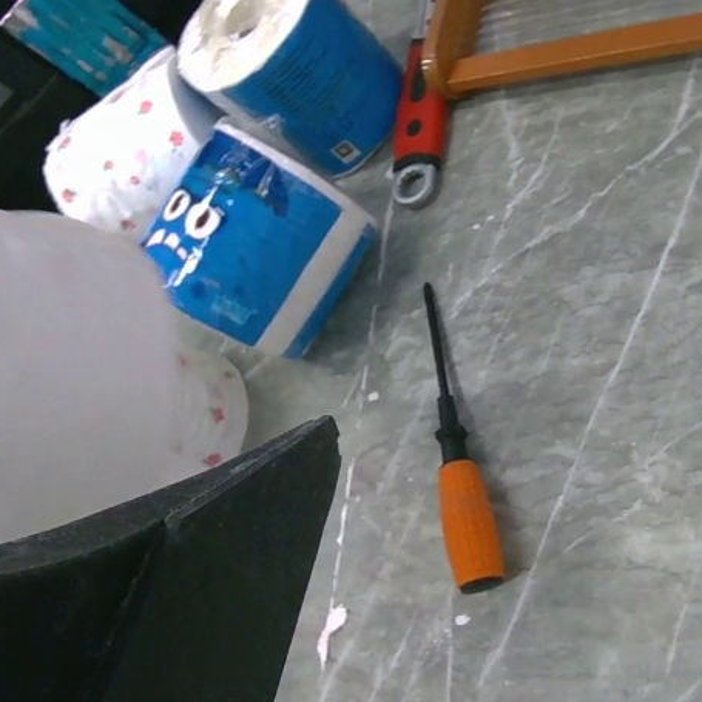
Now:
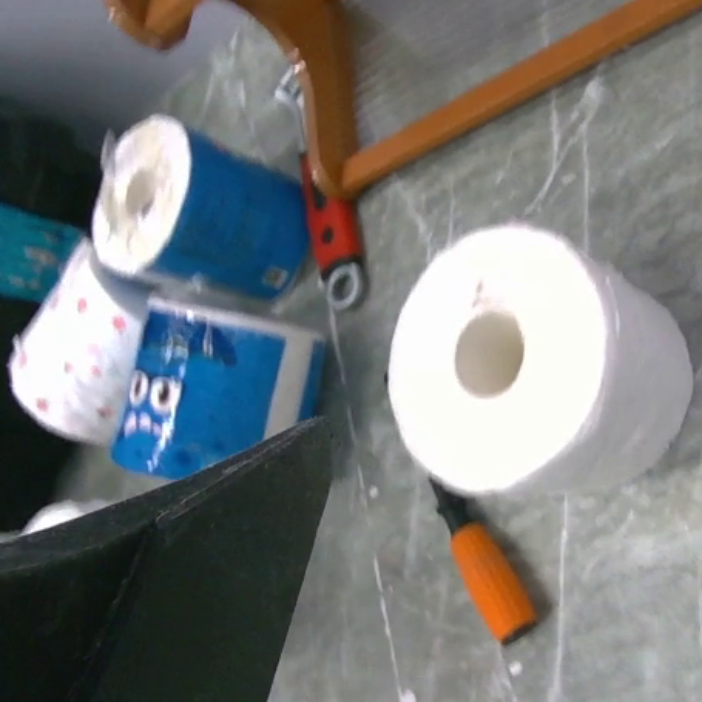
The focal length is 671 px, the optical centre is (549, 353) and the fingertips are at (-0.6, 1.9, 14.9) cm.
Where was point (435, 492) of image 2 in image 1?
[439, 416]
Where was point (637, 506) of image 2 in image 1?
[647, 498]
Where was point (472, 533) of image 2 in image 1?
[465, 470]
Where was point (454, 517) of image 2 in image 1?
[451, 447]
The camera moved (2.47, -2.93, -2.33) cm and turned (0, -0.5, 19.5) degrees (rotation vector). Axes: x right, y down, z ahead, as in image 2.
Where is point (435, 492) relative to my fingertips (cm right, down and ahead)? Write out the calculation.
Same point in image 1: (439, 416)
Lens distortion: small
Without the rotation = (439, 416) rotated by (0, 0.5, -19.5) degrees = (472, 448)
Parallax in y = 448 − 492 = -44 px
Pixels from centre = 448 − 353 = 95 px
Depth = (focal length × move down − pixels from centre × move ahead) ÷ parallax = (671 × (-2.93) − 95 × (-2.33)) ÷ (-44) = (-1966.03 − (-221.35)) ÷ (-44) = -1744.68 ÷ (-44) = 39.7 cm
Right of the camera = (x − centre x) × depth ÷ focal length = (435 − 549) × 39.7 ÷ 671 = -6.7 cm
Down from the camera = (y − centre y) × depth ÷ focal length = (492 − 353) × 39.7 ÷ 671 = 8.2 cm
Offset = (right, down, depth) − fingertips = (-6.7, 8.2, 39.7) − (-0.6, 1.9, 14.9) = (-6.1, 6.3, 24.8) cm
Would the fingertips close on that exact spot? no
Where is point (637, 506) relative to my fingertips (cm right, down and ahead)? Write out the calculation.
Same point in image 1: (647, 498)
Lens distortion: small
Without the rotation = (647, 498) rotated by (0, 0.5, -19.5) degrees = (696, 456)
Parallax in x = 696 − 637 = 59 px
Pixels from centre = 696 − 549 = 147 px
Depth = (focal length × move right − pixels from centre × move ahead) ÷ parallax = (671 × 2.47 − 147 × (-2.33)) ÷ 59 = (1657.37 − (-342.51)) ÷ 59 = 1999.88 ÷ 59 = 33.9 cm
Right of the camera = (x − centre x) × depth ÷ focal length = (637 − 549) × 33.9 ÷ 671 = 4.4 cm
Down from the camera = (y − centre y) × depth ÷ focal length = (506 − 353) × 33.9 ÷ 671 = 7.7 cm
Offset = (right, down, depth) − fingertips = (4.4, 7.7, 33.9) − (-0.6, 1.9, 14.9) = (5.0, 5.8, 19.0) cm
Would the fingertips close on that exact spot? no
